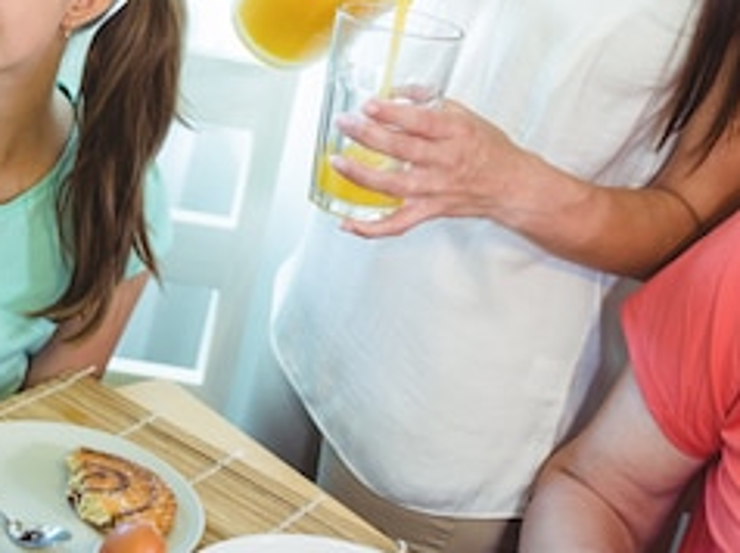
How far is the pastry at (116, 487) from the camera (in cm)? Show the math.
Edge pixels: (66, 496), (176, 497)
Actual span ≈ 9.0 cm
Span in pixels = sqrt((176 - 66)^2 + (497 - 496)^2) = 110 px
Focal length ≈ 1540 px
Depth = focal length * actual span / span in pixels = 1540 * 9.0 / 110 = 126.0 cm
